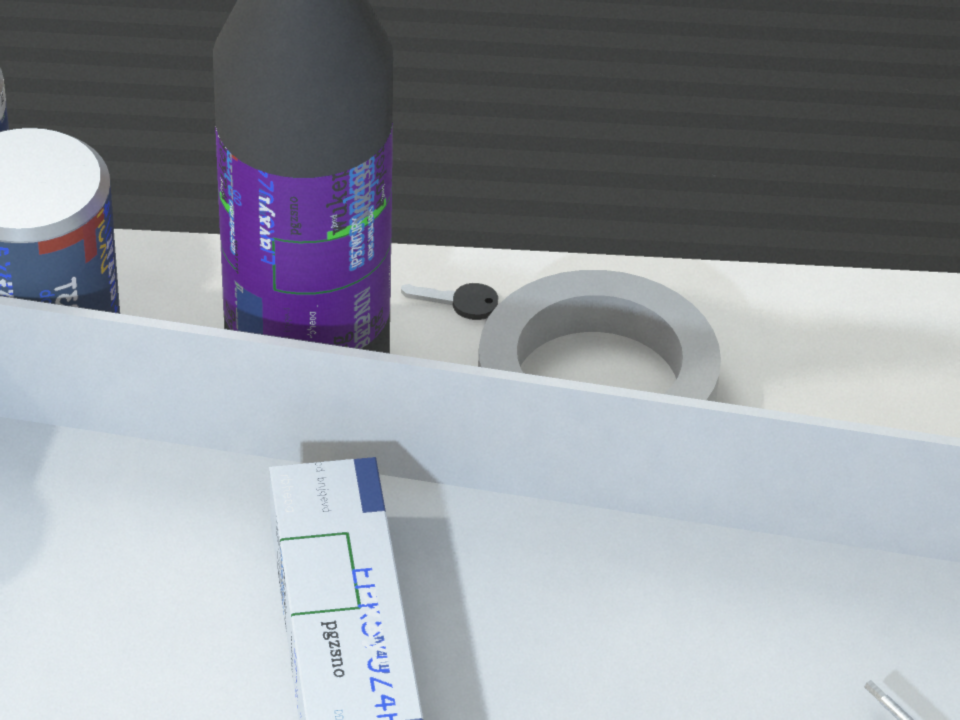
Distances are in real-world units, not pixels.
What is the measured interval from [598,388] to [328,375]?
0.389 ft

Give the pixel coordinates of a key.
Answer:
(461, 299)

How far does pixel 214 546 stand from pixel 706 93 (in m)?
1.633

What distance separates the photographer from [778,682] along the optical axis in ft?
4.232

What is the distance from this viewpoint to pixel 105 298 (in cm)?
137.1

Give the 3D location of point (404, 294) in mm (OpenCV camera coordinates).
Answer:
(-36, -31, 1452)

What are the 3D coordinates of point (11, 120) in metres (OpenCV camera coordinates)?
(-0.435, -0.223, 2.842)

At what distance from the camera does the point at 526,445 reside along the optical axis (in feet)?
4.389

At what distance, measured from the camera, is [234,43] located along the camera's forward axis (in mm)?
1266

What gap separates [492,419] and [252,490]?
0.115 metres

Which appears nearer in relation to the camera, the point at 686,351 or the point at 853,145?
the point at 686,351

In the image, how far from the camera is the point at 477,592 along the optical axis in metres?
1.320

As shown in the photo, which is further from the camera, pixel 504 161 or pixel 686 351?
pixel 504 161

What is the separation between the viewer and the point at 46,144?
1.357 meters

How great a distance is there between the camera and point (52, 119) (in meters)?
2.845

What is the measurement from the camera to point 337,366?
52.13 inches

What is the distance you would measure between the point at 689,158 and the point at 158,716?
1.633 meters

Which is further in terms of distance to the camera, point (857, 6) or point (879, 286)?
point (857, 6)
